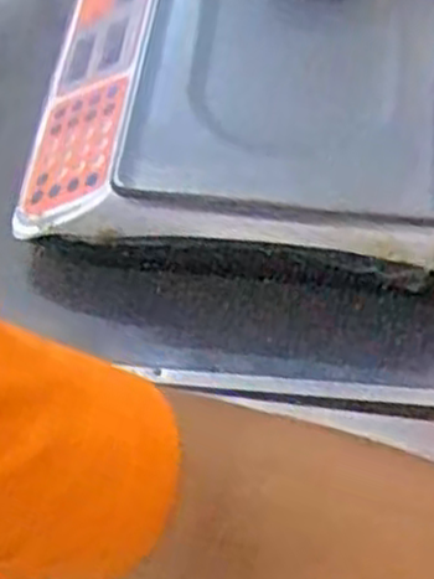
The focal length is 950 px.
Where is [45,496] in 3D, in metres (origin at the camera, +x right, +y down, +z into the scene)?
(-0.051, 0.061, 0.274)

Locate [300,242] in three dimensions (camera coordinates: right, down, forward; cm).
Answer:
(5.6, -3.1, 67.8)

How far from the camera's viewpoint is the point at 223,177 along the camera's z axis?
751 millimetres

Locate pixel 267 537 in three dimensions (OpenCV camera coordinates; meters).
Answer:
(0.016, 0.080, 0.305)

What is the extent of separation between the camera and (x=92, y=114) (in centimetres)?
75.1

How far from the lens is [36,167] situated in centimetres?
76.3

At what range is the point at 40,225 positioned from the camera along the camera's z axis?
708 millimetres

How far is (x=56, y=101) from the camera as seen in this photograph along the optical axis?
2.591 ft

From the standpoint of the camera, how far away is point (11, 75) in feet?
3.647

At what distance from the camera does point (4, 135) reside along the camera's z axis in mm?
1168

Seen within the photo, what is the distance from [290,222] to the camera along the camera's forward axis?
67.1 centimetres

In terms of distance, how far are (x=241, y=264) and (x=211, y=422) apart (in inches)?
15.33

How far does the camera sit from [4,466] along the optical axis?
269 mm

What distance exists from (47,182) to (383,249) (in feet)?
0.843
